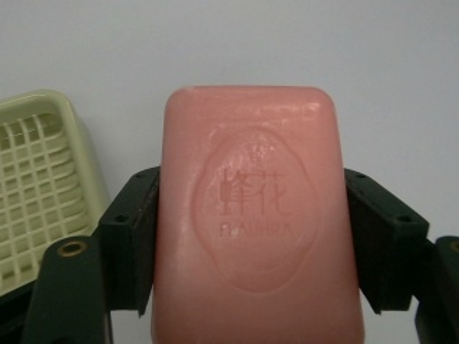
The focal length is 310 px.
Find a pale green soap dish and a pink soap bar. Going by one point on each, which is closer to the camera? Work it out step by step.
Pale green soap dish: at (12, 195), depth ≈ 17.7 cm
Pink soap bar: at (257, 277), depth ≈ 7.3 cm
Comparison: 7.3 < 17.7
Closer: pink soap bar
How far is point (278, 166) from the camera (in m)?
0.08
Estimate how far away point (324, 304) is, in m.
0.07
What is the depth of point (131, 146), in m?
0.21
